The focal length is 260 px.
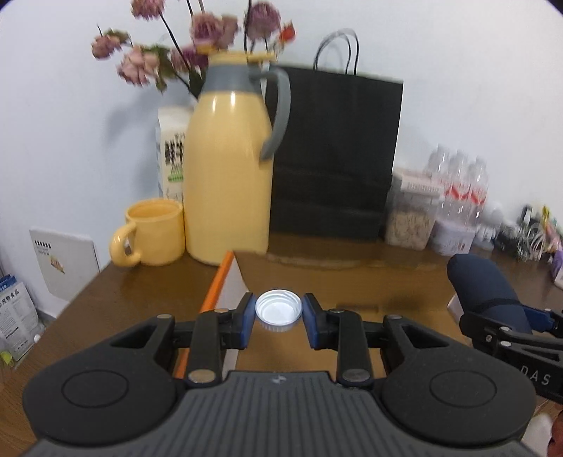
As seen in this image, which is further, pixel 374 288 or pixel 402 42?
pixel 402 42

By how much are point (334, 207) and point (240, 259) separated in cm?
26.1

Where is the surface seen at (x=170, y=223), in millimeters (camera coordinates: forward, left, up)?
(361, 161, 17)

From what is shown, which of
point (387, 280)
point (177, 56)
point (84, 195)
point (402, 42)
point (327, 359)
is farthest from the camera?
point (84, 195)

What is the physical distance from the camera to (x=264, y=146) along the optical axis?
32.7 centimetres

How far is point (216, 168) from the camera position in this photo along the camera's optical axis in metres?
0.334

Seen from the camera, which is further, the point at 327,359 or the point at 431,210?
the point at 431,210

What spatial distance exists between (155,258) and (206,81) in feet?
0.894

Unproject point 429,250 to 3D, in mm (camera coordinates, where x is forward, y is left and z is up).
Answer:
(504, -322, -34)

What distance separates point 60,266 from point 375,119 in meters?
1.139

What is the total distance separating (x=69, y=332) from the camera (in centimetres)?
21.8

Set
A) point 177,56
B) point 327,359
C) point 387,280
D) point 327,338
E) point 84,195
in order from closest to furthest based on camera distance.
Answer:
point 327,338 → point 327,359 → point 387,280 → point 177,56 → point 84,195

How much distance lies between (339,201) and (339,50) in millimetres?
343

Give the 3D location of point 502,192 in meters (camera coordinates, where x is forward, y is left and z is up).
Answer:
(0.551, -0.644, 0.124)

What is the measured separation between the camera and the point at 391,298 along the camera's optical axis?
1.040 feet

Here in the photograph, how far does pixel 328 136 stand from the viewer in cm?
44.9

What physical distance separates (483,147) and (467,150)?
59 millimetres

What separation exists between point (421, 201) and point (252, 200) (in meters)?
0.323

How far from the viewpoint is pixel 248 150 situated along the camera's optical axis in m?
0.333

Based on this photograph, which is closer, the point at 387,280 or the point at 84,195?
the point at 387,280

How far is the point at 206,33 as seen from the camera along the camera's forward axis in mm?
293

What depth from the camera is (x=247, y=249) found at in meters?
0.398

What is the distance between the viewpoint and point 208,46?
307 millimetres
